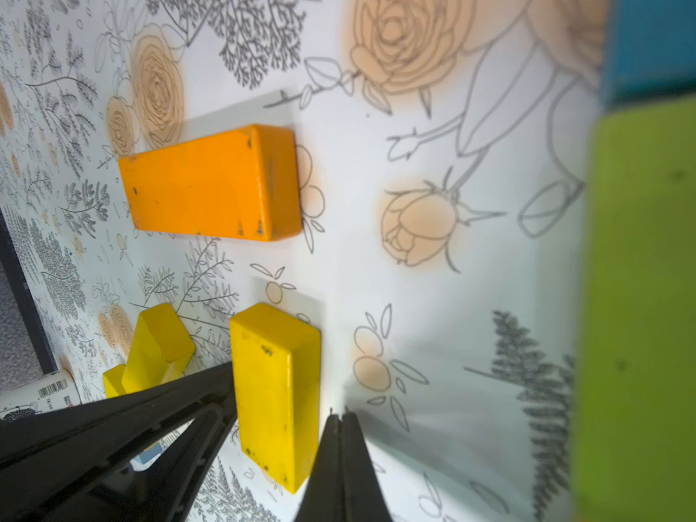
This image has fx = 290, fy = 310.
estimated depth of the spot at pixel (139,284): 0.171m
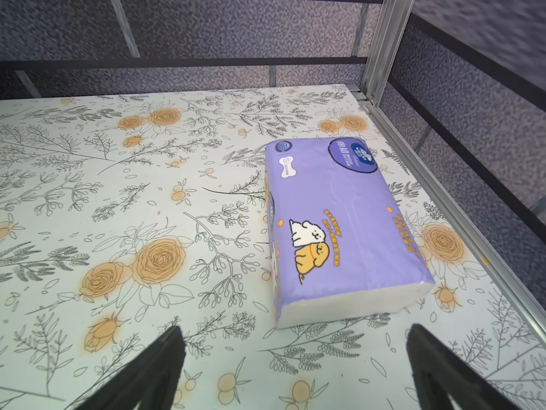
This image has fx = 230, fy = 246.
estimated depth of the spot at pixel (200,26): 0.363m
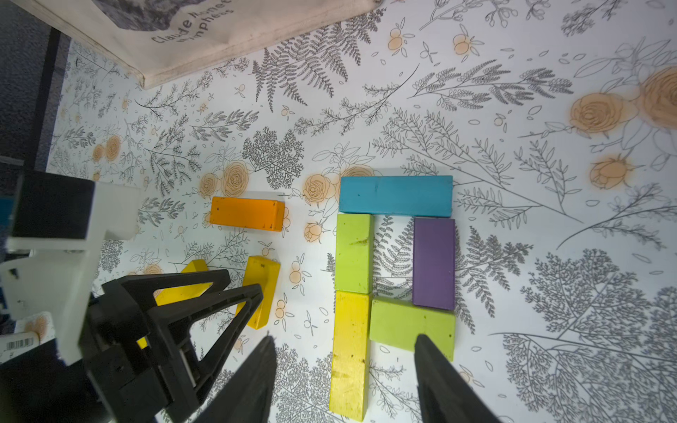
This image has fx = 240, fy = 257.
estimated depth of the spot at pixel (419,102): 0.204m
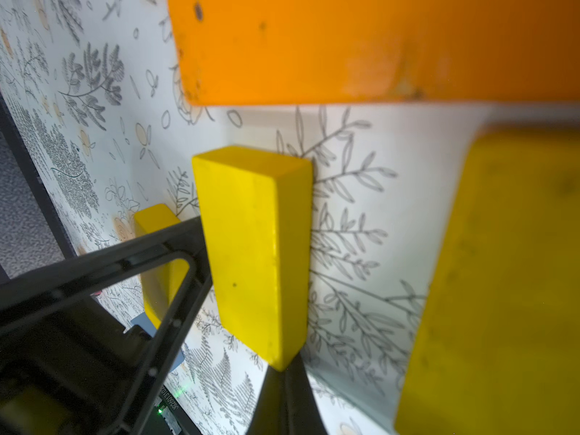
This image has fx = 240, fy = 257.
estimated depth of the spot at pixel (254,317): 0.074m
